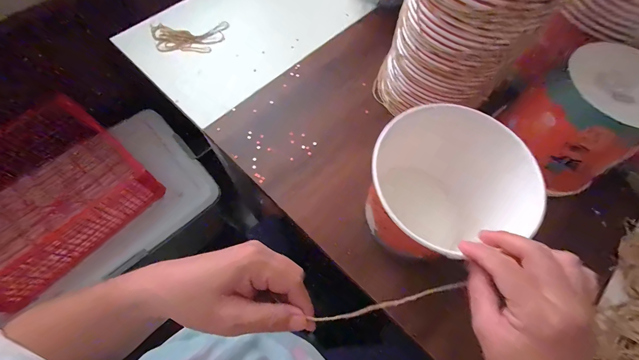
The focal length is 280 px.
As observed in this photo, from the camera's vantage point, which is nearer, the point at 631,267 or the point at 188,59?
the point at 631,267

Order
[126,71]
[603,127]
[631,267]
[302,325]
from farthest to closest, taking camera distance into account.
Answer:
[126,71] > [631,267] > [603,127] > [302,325]

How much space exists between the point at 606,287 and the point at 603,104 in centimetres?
23.8

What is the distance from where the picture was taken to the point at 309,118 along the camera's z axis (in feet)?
1.52

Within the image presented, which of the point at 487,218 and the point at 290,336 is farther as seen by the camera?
the point at 290,336

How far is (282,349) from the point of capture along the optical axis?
400mm

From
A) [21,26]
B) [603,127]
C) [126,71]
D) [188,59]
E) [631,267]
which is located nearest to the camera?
[21,26]

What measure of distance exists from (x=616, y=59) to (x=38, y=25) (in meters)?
0.62

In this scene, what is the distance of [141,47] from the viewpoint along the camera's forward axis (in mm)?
540

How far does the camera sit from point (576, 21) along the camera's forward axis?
0.35 meters

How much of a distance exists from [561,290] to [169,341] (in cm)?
55.1

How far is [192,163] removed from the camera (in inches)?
28.81

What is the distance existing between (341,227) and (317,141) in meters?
0.14

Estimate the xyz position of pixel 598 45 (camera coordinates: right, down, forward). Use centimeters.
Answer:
(33.6, -16.2, 33.7)

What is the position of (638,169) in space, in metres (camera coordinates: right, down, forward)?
(0.453, -0.016, 0.397)

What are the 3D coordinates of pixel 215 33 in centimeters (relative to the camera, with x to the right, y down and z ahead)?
(-20.3, -28.5, 54.3)

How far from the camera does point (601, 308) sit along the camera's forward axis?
1.163 feet

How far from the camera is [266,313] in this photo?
207 mm

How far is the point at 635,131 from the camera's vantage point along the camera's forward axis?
0.30 metres

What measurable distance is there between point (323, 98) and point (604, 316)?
486 millimetres

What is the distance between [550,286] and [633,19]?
0.36m

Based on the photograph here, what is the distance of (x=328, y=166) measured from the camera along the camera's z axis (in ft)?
1.40

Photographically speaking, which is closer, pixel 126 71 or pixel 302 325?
pixel 302 325
